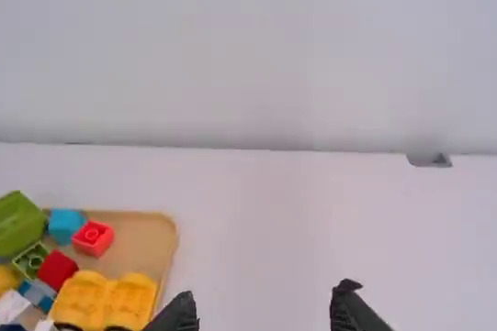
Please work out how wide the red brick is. 1.3 inches
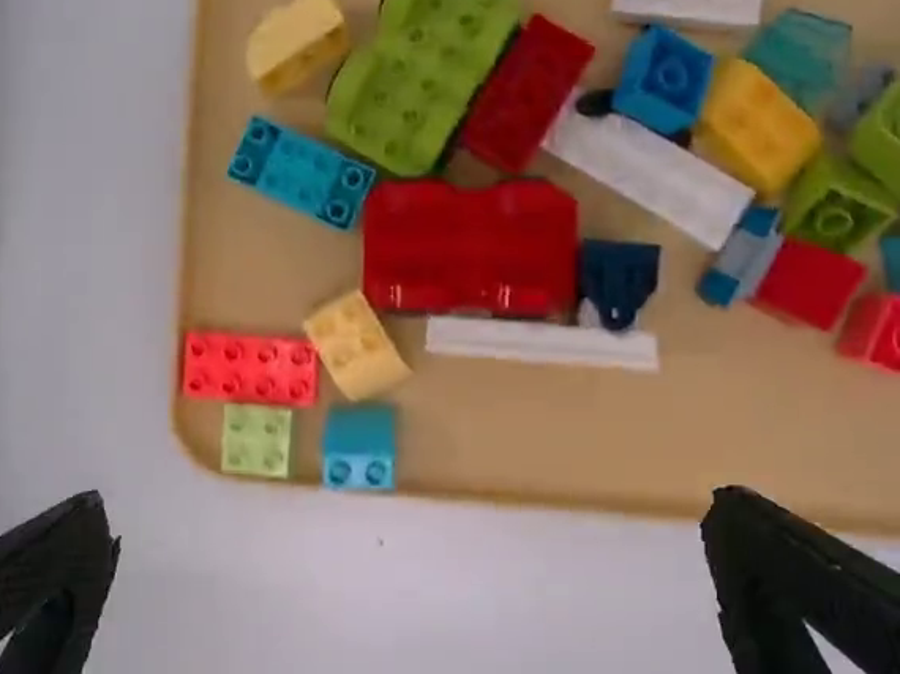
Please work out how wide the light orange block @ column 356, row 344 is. 1.3 inches
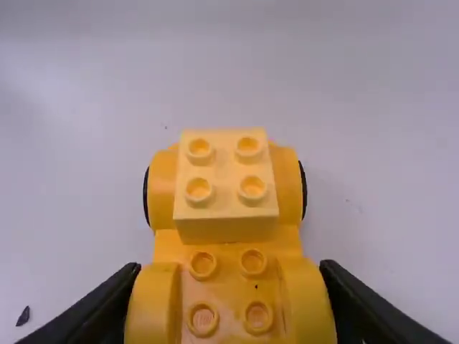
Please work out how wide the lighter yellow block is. 1.2 inches
